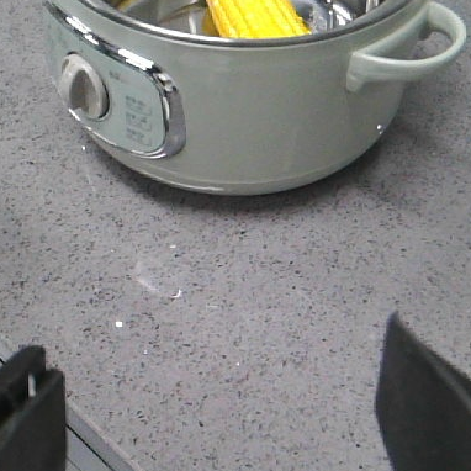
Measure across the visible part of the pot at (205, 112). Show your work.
Actual span ≈ 23.0 cm
Opposite edges: (49, 65), (445, 65)
Apparent span = 445 - 49 = 396 px
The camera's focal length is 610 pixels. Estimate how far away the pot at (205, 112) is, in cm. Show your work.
Depth = focal length × actual span / apparent span = 610 × 23.0 / 396 = 35.4 cm
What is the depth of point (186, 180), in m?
0.38
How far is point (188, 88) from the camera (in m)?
0.32
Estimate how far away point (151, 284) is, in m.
0.37
